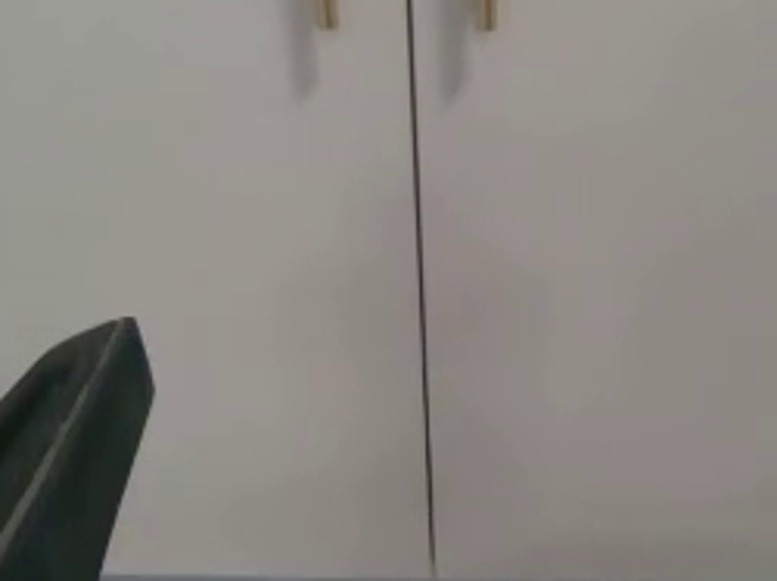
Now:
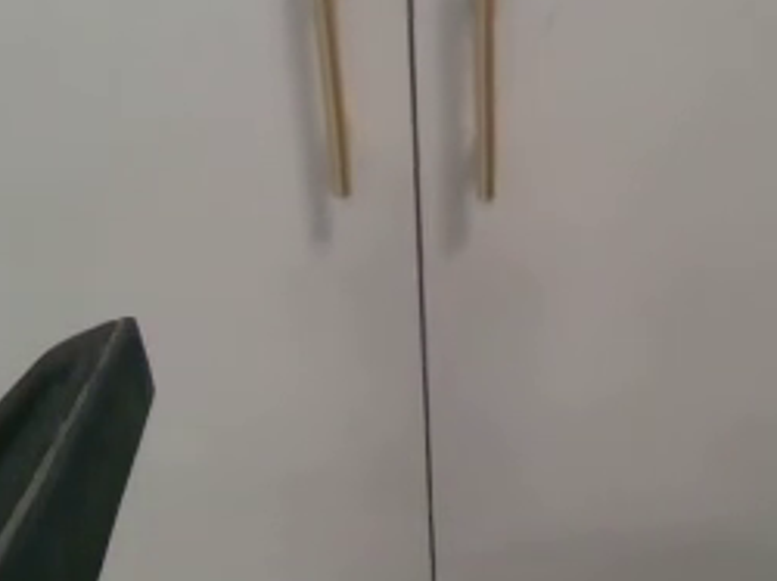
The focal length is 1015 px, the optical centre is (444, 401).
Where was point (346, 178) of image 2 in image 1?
[331, 12]
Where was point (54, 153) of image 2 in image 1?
out of view
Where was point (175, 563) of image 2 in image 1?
[151, 476]
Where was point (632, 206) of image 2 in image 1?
[645, 49]
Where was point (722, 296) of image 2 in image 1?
[742, 157]
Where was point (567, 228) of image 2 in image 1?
[573, 76]
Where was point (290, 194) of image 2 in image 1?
[270, 36]
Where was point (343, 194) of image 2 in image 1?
[328, 26]
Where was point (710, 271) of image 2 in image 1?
[729, 127]
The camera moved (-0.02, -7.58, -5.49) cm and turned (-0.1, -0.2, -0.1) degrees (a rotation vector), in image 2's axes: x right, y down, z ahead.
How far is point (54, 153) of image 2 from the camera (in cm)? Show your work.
Same point in image 1: out of view, so can't triangulate
Depth by eye: about 58.7 cm
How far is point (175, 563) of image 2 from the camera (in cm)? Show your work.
Same point in image 1: (151, 476)
Lens distortion: small
With the camera's turn undone = (151, 476) rotated by (0.1, 0.2, 0.1) degrees = (155, 474)
Disparity in y = 474 - 563 = -89 px
Pixels from centre = 474 - 401 = 73 px
Depth = (focal length * move down - pixels from centre * move ahead) / disparity = (1015 * (-7.58) - 73 * (-5.49)) / (-89) = (-7693.7 - (-400.77)) / (-89) = -7292.93 / (-89) = 81.9 cm
